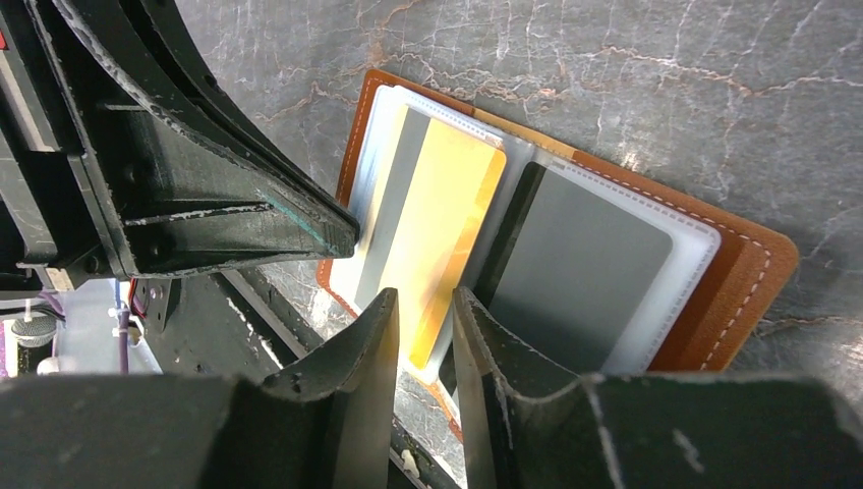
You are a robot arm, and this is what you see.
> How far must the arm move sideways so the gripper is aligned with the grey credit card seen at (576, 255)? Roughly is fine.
Right: 4 cm
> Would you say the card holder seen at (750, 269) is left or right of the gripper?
Right
